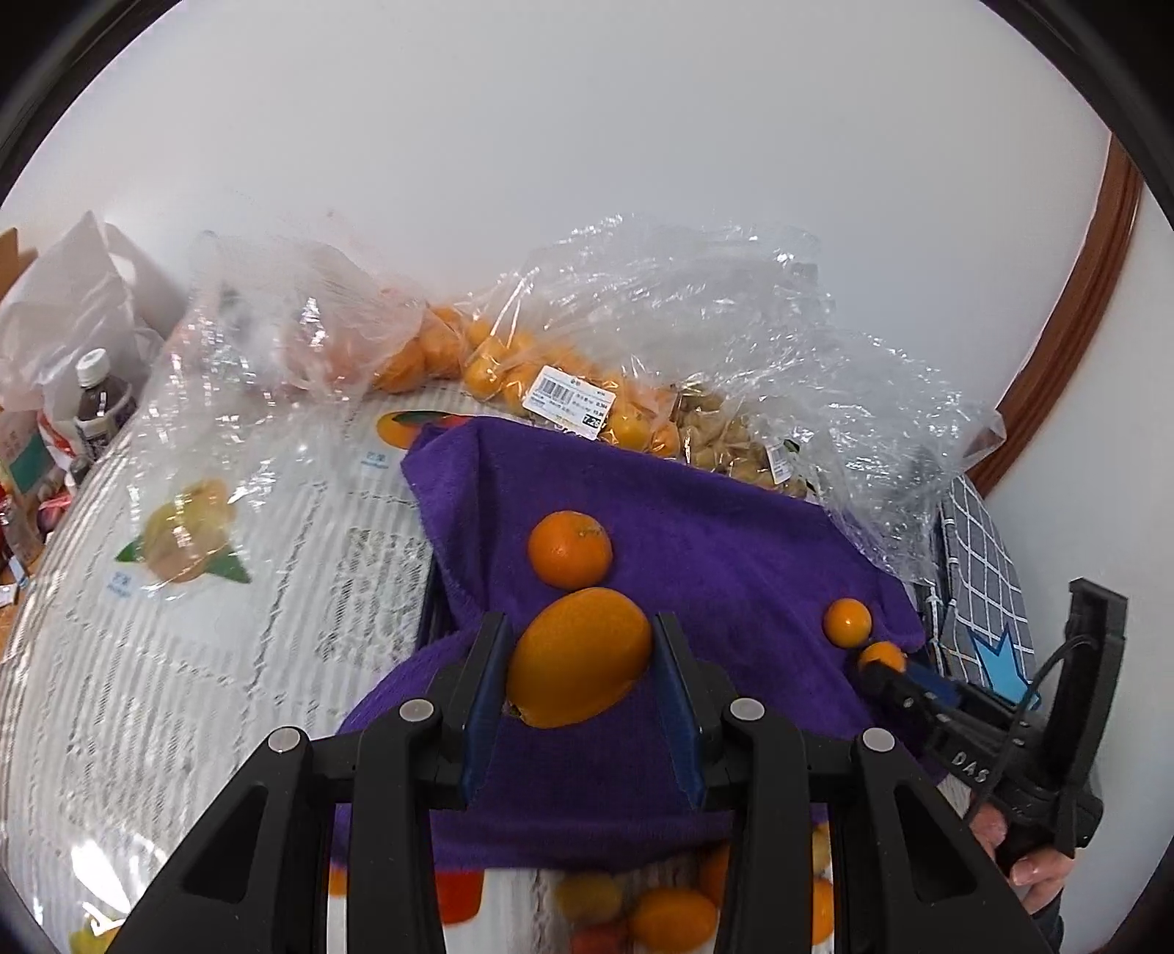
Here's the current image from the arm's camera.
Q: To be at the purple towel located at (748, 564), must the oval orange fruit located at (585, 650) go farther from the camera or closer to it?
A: farther
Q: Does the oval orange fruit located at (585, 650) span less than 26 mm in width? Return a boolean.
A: false
